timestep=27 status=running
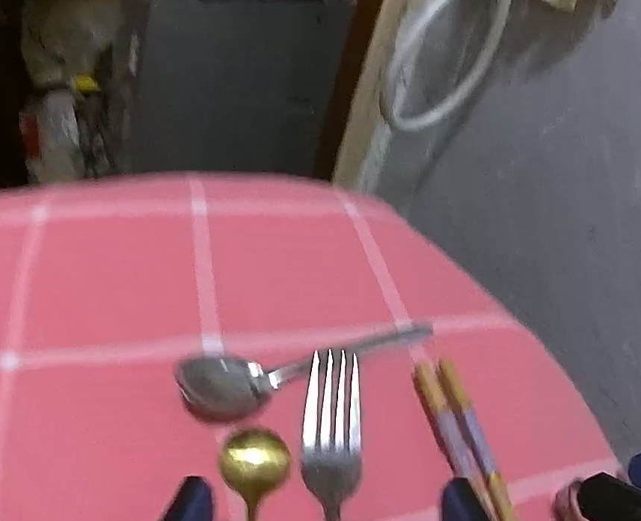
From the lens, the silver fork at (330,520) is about fifteen centimetres away.
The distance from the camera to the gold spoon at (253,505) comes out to fifteen centimetres.
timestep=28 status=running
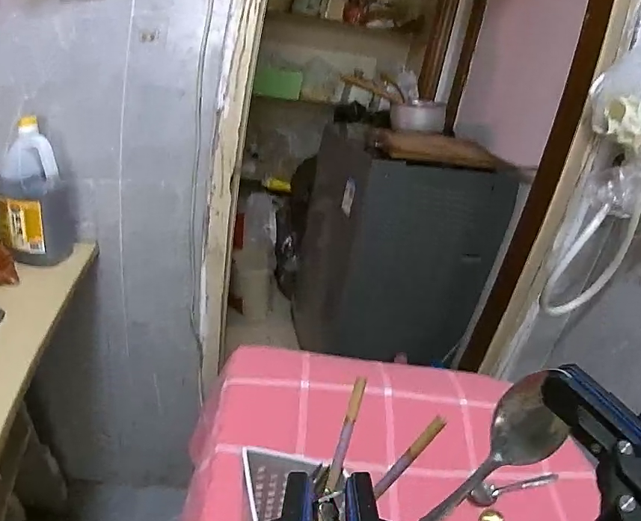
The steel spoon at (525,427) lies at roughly nineteen centimetres from the camera.
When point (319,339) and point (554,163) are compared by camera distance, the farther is point (319,339).
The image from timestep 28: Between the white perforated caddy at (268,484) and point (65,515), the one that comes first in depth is the white perforated caddy at (268,484).
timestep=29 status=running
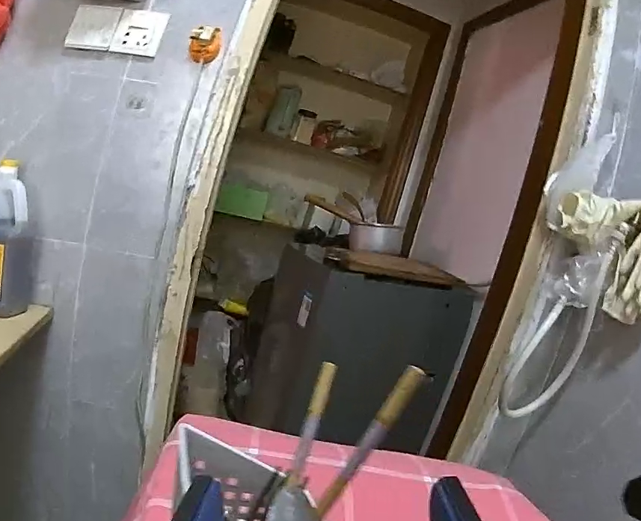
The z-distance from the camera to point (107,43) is sixty-seven centimetres.
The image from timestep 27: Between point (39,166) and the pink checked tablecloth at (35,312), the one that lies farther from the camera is point (39,166).
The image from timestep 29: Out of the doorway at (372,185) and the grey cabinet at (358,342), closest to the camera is the grey cabinet.
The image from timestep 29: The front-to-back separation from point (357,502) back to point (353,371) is eighty-five centimetres.
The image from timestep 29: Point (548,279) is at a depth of eighty-four centimetres.
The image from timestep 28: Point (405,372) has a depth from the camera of fifty-nine centimetres.
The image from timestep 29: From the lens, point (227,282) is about two hundred six centimetres away.
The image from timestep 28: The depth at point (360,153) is one hundred twenty-six centimetres.
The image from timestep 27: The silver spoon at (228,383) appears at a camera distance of nineteen centimetres.
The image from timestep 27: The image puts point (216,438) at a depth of seventeen centimetres.
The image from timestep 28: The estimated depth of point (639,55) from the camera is seventy centimetres.
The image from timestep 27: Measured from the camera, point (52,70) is one hundred forty-eight centimetres away.
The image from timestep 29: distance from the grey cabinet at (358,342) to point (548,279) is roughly fifty-eight centimetres
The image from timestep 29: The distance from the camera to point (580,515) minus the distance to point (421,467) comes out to twenty-two centimetres.
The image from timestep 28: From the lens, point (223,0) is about sixty-four centimetres away.
